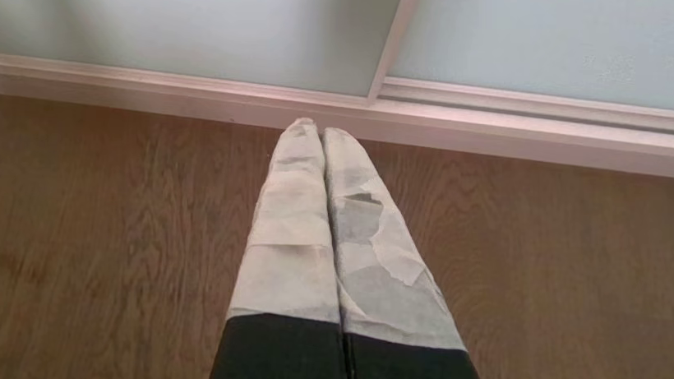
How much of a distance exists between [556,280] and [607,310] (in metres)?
0.074

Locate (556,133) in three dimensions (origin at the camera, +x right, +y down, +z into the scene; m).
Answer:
(0.305, -0.079, 0.780)

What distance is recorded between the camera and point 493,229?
0.797 metres

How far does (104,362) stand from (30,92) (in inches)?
16.56

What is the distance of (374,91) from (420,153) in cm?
15.2

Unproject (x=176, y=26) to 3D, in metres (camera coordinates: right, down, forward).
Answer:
(-0.199, -0.201, 0.623)

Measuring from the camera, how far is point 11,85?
2.398 ft

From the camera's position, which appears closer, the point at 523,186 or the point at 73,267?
the point at 73,267

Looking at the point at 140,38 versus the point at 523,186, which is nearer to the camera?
the point at 140,38

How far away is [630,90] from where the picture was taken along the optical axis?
700 mm

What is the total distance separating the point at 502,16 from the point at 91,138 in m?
0.576

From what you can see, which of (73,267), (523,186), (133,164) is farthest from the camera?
(523,186)

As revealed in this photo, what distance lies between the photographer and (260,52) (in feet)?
2.173

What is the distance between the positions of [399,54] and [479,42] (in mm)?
92

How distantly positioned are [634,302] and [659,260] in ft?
0.273

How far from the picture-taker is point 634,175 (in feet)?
2.862

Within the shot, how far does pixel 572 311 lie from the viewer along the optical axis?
2.520ft

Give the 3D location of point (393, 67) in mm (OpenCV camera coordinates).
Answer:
(69, -155, 678)

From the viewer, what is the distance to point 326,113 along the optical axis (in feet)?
2.500

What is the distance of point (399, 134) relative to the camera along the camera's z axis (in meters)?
0.805

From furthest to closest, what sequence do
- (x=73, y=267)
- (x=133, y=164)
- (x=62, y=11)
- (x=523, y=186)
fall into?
(x=523, y=186) → (x=133, y=164) → (x=73, y=267) → (x=62, y=11)

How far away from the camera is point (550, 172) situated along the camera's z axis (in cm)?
85.0

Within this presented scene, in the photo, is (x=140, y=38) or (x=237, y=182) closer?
(x=140, y=38)
